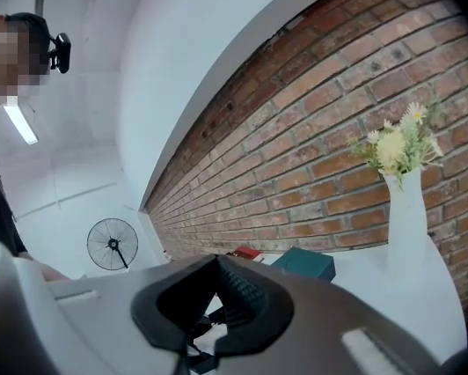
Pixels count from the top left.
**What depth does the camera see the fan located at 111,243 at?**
Approximately 144.2 cm.

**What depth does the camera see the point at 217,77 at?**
Approximately 36.5 cm.

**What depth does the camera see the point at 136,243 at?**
Approximately 184.2 cm.

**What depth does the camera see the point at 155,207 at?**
Approximately 167.0 cm.

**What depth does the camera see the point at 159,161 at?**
Approximately 76.2 cm.

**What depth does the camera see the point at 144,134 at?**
Approximately 80.1 cm.

